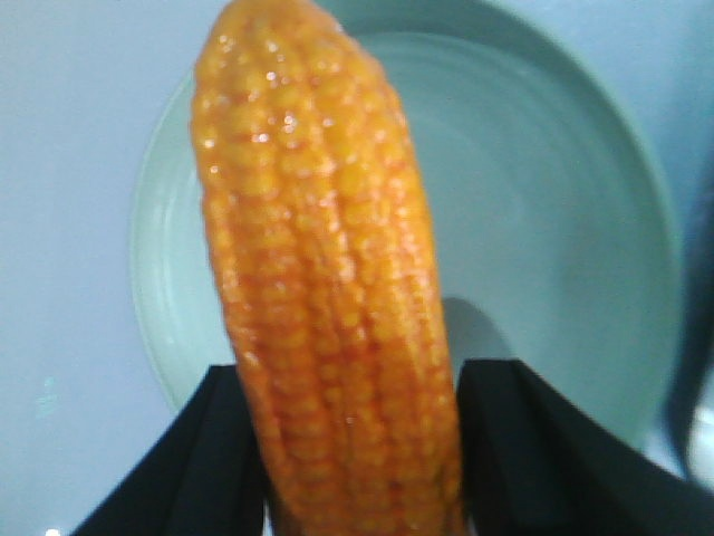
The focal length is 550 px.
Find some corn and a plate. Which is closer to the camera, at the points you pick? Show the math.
Corn: pixel (316, 211), depth ≈ 8.3 cm
Plate: pixel (559, 242), depth ≈ 18.4 cm
Comparison: 8.3 < 18.4
Answer: corn
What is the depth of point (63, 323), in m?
0.281
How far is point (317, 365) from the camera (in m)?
0.085
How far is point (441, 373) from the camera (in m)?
0.089
